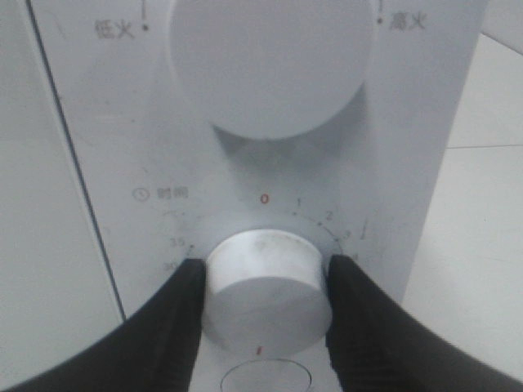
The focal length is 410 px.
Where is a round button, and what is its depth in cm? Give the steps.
Pixel: (267, 69)
Edges: (174, 69), (365, 69)
Span in pixels = 365 − 174 = 191 px
Real span ≈ 3.5 cm
Distance = focal length × real span / span in pixels = 410 × 3.5 / 191 = 7.5 cm
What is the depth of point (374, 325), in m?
0.081
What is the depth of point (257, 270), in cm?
10.0
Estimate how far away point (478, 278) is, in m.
0.264
